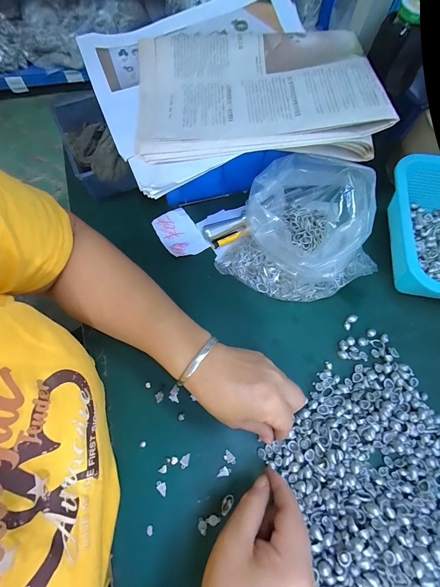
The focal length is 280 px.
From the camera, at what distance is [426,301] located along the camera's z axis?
1.183 ft

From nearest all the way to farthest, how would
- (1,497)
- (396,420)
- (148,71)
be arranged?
(1,497)
(396,420)
(148,71)

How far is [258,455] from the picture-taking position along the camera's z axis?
0.283m

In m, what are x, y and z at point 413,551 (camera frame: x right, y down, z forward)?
(0.175, 0.233, 0.251)

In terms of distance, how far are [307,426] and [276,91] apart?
1.254 ft

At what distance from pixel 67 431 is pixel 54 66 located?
2.273 m

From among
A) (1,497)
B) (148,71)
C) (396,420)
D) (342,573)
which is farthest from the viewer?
(148,71)

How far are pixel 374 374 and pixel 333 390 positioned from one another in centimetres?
5.2

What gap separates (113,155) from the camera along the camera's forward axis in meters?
0.339

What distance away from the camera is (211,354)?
0.831 ft

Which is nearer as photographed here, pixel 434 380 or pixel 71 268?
pixel 71 268

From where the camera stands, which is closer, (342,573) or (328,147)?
(342,573)

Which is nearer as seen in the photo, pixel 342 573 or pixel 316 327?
pixel 342 573

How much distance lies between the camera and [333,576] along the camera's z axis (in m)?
0.241

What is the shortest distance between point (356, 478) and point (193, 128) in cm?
40.5

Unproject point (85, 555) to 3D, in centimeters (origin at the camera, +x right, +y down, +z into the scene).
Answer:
(-8.8, 17.1, 18.2)

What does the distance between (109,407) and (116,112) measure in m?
0.346

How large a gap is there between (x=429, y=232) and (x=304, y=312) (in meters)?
0.214

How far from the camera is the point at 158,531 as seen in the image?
25.8 cm

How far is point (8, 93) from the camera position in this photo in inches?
70.02

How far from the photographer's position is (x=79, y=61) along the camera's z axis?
1595 mm

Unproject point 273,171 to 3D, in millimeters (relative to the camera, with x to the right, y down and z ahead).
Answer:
(65, -149, 338)

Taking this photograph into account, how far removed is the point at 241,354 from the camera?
10.42 inches
